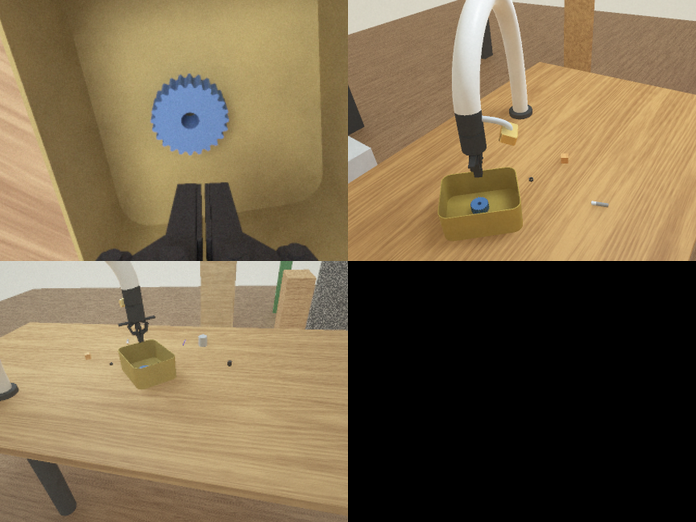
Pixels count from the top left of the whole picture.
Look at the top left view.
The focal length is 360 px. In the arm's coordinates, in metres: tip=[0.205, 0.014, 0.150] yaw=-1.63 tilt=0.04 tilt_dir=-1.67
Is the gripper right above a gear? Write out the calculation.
Gear: pixel (190, 126)
Where the gripper would land: (194, 101)
Error right in the image ≈ -0.004 m
Error up in the image ≈ -0.017 m
Image right, in the arm's axes = (cos(yaw), sin(yaw)) = (cos(-1.63), sin(-1.63)) = (-0.059, -0.998)
Image up, in the arm's axes = (-sin(yaw), cos(yaw)) = (0.998, -0.059)
Move = error right × image right + error up × image up = -0.004 × (-0.059, -0.998) + (-0.017) × (0.998, -0.059) = (-0.017, 0.005) m
Goal = tip + move = (0.205, 0.014) + (-0.017, 0.005) = (0.188, 0.019) m
Length of the move = √((-0.017)² + 0.005²) = 0.018 m
Lined up (within 0.02 m)? 0.018 < 0.02, so yes
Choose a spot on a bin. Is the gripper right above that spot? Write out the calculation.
Bin: pixel (226, 26)
Where the gripper would land: (194, 101)
Error right in the image ≈ 0.021 m
Error up in the image ≈ 0.041 m
Image right, in the arm's axes = (cos(yaw), sin(yaw)) = (cos(-1.63), sin(-1.63)) = (-0.059, -0.998)
Image up, in the arm's axes = (-sin(yaw), cos(yaw)) = (0.998, -0.059)
Move = error right × image right + error up × image up = 0.021 × (-0.059, -0.998) + 0.041 × (0.998, -0.059) = (0.040, -0.023) m
Goal = tip + move = (0.205, 0.014) + (0.040, -0.023) = (0.245, -0.009) m
Length of the move = √(0.040² + (-0.023)²) = 0.046 m
Lined up (within 0.02 m)? 0.046 ≥ 0.02, so no
